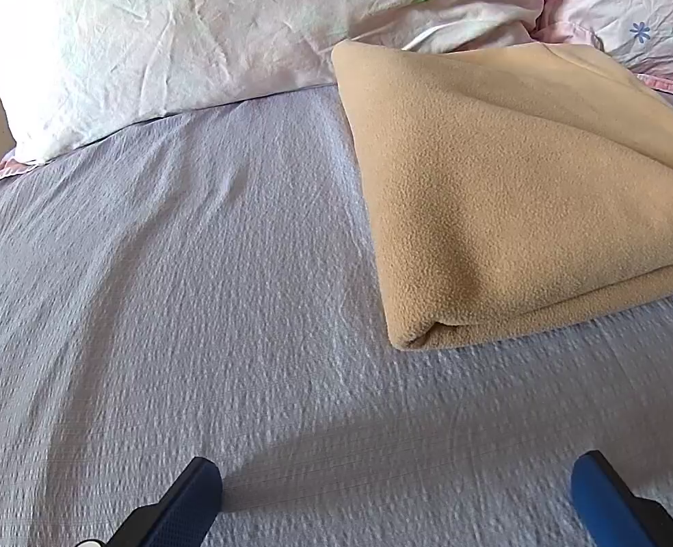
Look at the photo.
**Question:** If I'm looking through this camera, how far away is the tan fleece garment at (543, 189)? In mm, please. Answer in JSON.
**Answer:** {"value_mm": 130}

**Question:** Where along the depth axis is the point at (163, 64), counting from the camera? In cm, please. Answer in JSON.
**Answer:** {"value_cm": 28.2}

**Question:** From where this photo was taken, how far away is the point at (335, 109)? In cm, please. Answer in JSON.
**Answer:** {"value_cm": 28.6}

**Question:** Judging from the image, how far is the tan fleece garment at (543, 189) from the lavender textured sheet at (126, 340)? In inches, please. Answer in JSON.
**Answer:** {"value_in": 6.6}

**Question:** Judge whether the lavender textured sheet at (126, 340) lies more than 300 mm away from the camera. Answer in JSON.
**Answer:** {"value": false}

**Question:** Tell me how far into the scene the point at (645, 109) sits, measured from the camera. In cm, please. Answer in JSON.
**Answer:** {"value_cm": 16.8}

